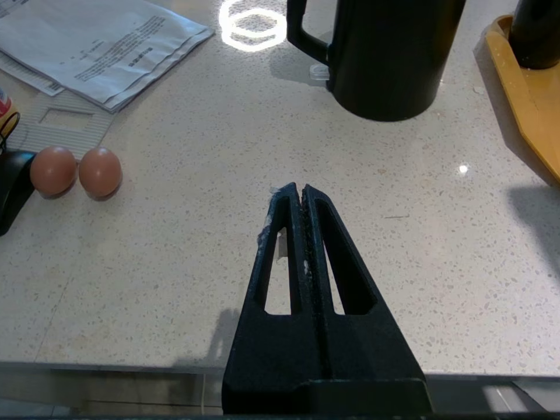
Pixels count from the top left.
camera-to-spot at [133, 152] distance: 45 cm
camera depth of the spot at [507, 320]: 34 cm
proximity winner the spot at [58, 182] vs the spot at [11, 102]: the spot at [58, 182]
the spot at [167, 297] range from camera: 36 cm
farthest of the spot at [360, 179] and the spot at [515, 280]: the spot at [360, 179]
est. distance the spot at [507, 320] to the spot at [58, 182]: 47 cm
